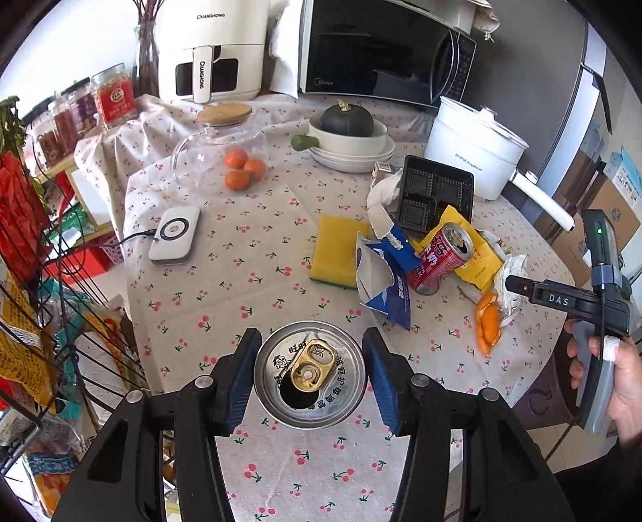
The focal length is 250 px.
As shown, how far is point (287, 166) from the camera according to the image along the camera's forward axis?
41.7 centimetres

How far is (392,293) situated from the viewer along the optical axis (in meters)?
0.226

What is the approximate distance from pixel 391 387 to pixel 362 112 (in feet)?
1.489

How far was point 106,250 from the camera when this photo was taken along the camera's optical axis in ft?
1.837

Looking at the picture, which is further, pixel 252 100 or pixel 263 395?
pixel 252 100

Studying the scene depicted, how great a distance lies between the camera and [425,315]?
262 millimetres

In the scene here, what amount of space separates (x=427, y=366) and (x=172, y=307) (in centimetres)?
27.9

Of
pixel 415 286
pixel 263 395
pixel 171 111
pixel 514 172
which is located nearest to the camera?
pixel 263 395

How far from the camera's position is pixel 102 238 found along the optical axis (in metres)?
0.476

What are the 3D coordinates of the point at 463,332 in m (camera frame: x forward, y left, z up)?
(0.250, -0.179, -0.074)

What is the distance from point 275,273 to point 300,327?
17.9cm

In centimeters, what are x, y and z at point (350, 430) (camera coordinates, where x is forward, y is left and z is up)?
(18.2, -3.2, -14.0)

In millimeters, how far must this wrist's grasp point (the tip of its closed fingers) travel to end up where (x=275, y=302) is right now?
129

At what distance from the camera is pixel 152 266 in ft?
0.857

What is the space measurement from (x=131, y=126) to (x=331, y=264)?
0.471 metres

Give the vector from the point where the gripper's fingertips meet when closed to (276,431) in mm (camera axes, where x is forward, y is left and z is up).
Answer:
(46, 31, -102)

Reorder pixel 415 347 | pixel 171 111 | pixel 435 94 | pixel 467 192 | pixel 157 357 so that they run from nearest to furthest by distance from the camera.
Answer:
pixel 157 357 < pixel 415 347 < pixel 467 192 < pixel 171 111 < pixel 435 94

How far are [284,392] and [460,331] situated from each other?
247 mm

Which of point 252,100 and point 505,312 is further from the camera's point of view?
point 252,100

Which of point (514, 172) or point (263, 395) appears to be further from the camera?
point (514, 172)

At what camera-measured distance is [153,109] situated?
346mm

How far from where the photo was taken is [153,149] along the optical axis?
0.362 metres

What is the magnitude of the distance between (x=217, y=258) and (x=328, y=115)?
32.3 centimetres

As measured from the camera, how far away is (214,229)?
1.007 ft

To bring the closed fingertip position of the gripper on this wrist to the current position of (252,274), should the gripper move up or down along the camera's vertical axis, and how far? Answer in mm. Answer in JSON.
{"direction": "up", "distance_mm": 30}

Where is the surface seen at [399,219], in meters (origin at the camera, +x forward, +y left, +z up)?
(0.322, -0.118, 0.071)

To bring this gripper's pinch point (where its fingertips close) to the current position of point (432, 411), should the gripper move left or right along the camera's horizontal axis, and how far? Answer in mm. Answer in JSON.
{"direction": "right", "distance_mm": 35}
